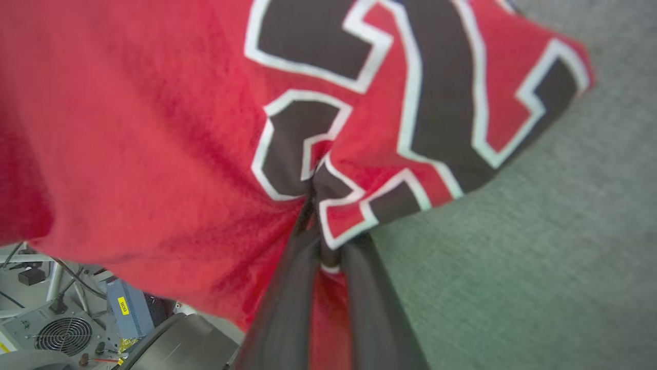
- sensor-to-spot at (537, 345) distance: 7.5 centimetres
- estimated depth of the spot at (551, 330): 7.2 centimetres
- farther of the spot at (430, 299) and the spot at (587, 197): the spot at (430, 299)
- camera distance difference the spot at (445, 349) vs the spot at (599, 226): 2.4 centimetres
